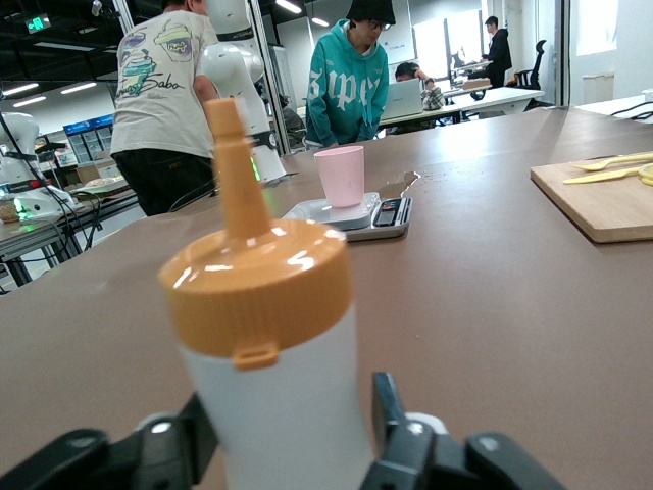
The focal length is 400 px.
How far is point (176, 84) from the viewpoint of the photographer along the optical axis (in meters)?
1.231

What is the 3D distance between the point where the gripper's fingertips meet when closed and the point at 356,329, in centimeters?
19.6

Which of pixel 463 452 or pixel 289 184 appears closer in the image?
pixel 463 452

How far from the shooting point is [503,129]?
4.184 feet

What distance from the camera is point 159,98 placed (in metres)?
1.212

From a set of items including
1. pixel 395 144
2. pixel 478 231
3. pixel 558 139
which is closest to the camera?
pixel 478 231

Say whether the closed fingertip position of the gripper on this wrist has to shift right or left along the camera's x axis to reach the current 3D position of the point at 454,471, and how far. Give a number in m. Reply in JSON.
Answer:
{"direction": "right", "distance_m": 0.044}

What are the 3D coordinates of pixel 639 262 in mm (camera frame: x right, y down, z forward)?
(291, 15, 366)

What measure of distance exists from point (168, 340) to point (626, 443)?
0.378m

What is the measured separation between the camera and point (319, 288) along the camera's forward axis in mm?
79

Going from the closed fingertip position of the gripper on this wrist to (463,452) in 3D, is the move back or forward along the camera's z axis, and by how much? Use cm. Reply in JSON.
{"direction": "back", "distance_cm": 5.5}

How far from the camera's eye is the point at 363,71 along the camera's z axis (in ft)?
5.638

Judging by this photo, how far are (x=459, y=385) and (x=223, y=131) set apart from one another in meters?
0.244

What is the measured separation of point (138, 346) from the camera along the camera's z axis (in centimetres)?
40.6

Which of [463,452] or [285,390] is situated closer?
[285,390]

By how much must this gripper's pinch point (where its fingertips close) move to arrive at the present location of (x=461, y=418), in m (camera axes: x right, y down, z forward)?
(0.092, 0.045, 0.077)

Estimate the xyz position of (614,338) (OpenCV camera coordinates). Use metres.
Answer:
(0.203, 0.065, 0.278)

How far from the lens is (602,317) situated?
302mm

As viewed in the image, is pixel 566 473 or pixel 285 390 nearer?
pixel 285 390

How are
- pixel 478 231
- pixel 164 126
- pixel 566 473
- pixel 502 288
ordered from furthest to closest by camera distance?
pixel 164 126, pixel 478 231, pixel 502 288, pixel 566 473

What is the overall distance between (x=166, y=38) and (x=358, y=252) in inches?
43.70

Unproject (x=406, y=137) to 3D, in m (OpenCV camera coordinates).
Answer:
(0.310, -0.437, 1.577)

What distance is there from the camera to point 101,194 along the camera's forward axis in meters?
1.785

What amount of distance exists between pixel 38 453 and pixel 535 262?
0.421 meters

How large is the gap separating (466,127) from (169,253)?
1247 mm

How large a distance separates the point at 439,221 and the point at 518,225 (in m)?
0.111

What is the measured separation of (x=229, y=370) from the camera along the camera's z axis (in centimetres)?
7.9
